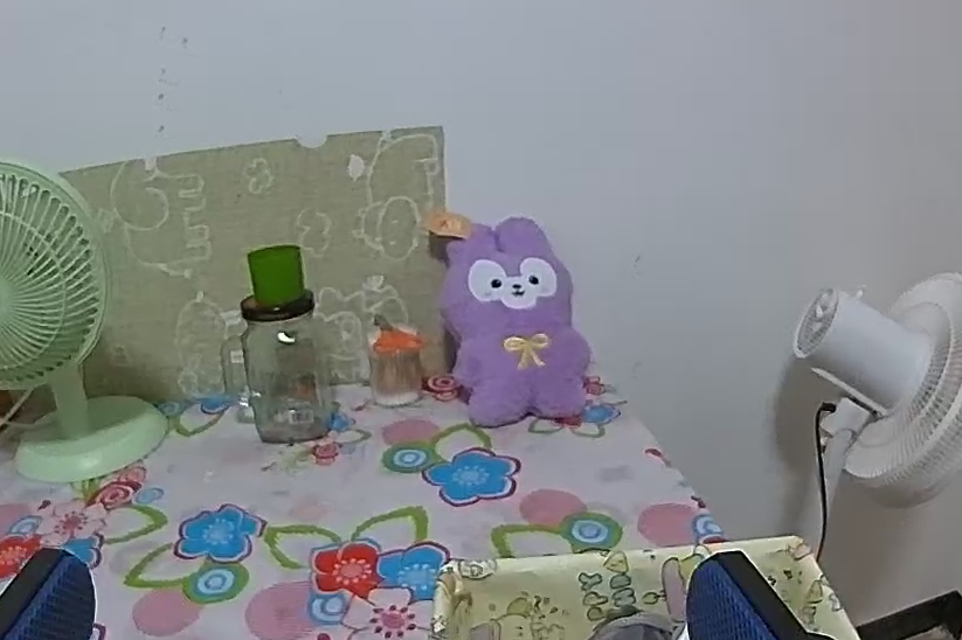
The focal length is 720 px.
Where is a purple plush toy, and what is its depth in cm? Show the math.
Position in the image: (507, 286)
Edges: (455, 334), (571, 311)
Size in the image = sqrt((571 - 455)^2 + (334 - 311)^2) = 118 px
Physical size ≈ 12.2 cm
Distance = focal length * physical size / size in the image = 720 * 12.2 / 118 = 74.4 cm
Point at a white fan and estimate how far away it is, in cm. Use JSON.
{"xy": [922, 376], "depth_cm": 65.9}
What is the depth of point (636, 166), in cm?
78.2
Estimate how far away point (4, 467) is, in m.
0.700
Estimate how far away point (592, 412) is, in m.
0.713
